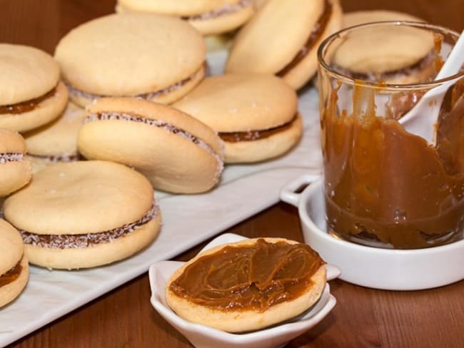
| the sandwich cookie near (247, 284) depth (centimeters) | 43 |
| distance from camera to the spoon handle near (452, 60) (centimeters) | 47 |
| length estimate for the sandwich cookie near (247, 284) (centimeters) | 5 |
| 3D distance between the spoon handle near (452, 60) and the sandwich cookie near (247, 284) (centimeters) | 12 |
